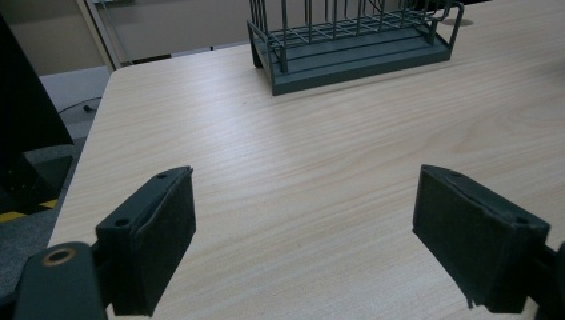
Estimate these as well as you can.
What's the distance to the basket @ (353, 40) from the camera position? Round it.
around 35 cm
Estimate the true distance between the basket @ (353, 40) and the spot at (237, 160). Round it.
around 23 cm
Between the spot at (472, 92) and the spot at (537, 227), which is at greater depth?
the spot at (472, 92)
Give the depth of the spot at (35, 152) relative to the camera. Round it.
around 147 cm
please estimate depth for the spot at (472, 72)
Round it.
around 33 cm
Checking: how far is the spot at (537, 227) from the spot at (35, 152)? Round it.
around 193 cm
